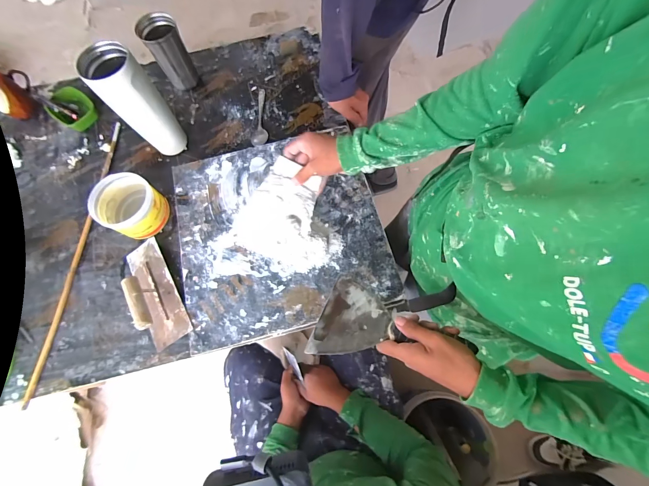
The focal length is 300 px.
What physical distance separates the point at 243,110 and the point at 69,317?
0.584 m

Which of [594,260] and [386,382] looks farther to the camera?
[386,382]

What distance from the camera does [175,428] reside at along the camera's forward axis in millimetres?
1221

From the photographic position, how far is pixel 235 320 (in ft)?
1.809

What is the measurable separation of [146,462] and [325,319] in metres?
1.242

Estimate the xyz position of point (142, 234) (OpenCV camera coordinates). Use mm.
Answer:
(-378, -17, 613)

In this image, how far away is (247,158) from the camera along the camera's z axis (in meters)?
0.663

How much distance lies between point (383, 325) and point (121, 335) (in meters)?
0.505

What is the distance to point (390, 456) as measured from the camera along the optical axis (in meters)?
0.694

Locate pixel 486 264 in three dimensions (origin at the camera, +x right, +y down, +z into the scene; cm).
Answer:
(18.1, 2.4, 33.0)

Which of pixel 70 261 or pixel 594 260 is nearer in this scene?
pixel 594 260

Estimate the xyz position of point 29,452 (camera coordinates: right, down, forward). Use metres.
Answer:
(-1.121, 0.799, 1.123)

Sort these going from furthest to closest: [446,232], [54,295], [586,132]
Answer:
1. [54,295]
2. [446,232]
3. [586,132]

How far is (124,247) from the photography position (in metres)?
0.630

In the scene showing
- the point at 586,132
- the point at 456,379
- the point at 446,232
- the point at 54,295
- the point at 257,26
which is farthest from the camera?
the point at 257,26

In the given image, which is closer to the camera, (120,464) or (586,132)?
(586,132)

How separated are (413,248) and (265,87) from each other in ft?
1.804

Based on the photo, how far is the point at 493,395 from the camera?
0.320 m

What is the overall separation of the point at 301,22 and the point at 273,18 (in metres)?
0.186

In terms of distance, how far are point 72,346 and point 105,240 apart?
217mm

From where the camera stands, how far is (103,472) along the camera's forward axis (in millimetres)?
1123

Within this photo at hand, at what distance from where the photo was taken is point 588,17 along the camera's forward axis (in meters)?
0.222

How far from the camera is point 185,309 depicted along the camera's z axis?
563 mm
